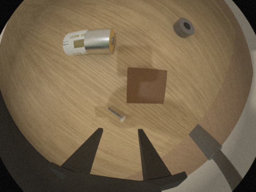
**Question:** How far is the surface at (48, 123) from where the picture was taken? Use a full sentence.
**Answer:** The estimated depth of the surface at (48, 123) from the camera is 0.142 m.

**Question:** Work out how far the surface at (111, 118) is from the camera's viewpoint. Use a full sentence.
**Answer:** The range from the camera to the surface at (111, 118) is 0.136 m.

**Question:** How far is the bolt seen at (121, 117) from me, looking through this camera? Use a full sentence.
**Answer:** Measured from the camera, the bolt seen at (121, 117) is 0.129 m away.

